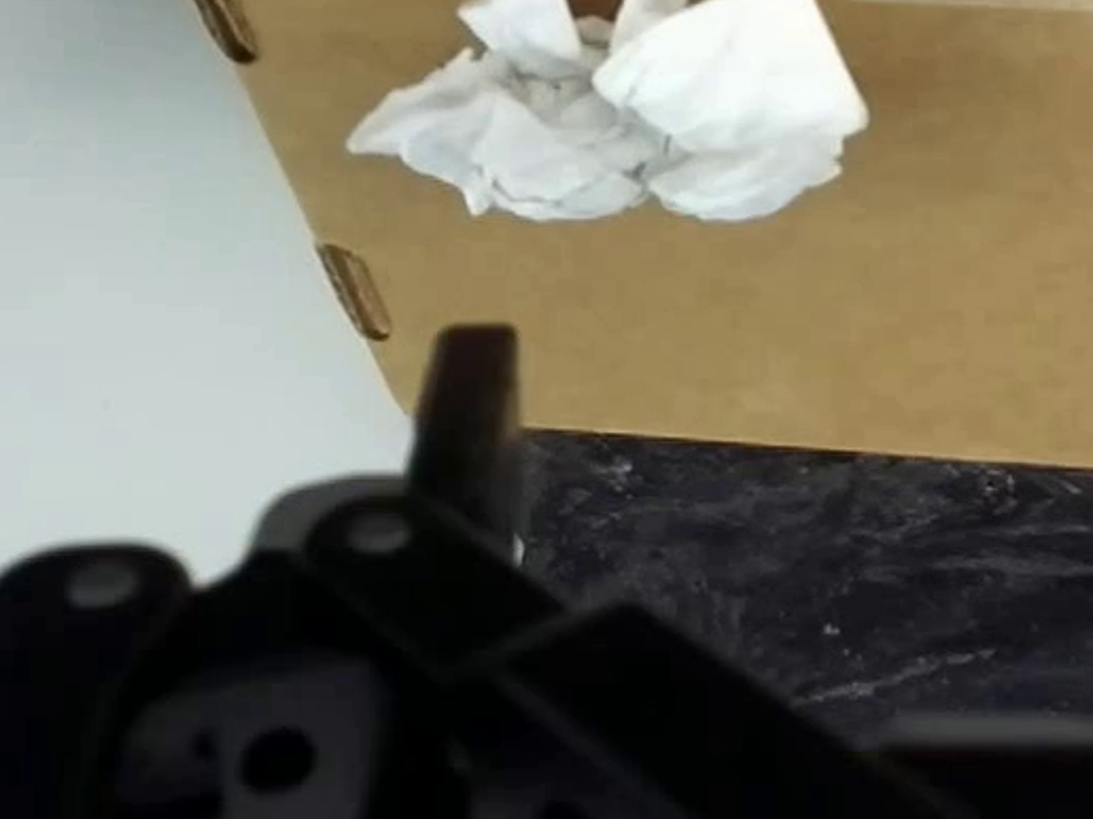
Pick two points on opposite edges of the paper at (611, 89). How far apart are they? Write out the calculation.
Real size ≈ 7.0 cm
Edges: (409, 85), (859, 95)
Size in the image = √((859 − 409)² + (95 − 85)²) = 450 px
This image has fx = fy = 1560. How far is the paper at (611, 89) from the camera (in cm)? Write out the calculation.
Depth = focal length × real size ÷ size in the image = 1560 × 7.0 ÷ 450 = 24.3 cm
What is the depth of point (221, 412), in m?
0.72
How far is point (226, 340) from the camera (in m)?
0.74
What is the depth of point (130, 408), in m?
0.73
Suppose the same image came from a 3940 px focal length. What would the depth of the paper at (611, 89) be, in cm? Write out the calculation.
Depth = focal length × real size ÷ size in the image = 3940 × 7.0 ÷ 450 = 61.3 cm
